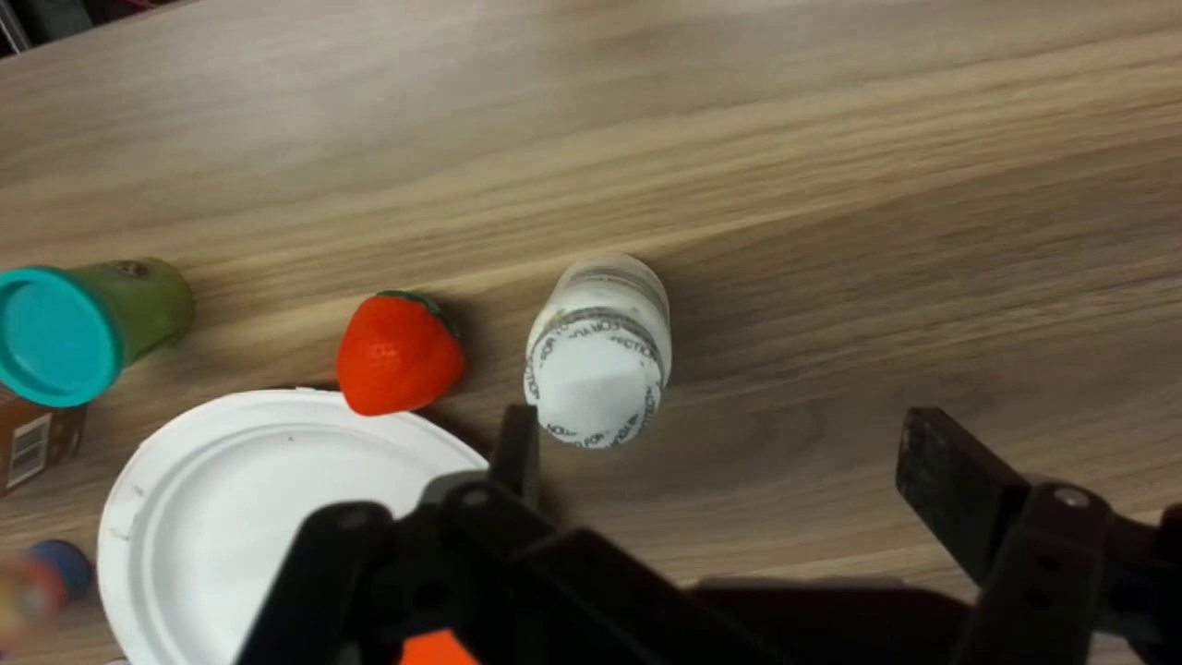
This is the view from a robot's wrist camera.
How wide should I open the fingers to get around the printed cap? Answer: 39 mm
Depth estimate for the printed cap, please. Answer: 191 mm, roughly.
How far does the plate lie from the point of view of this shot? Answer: It's 314 mm away.
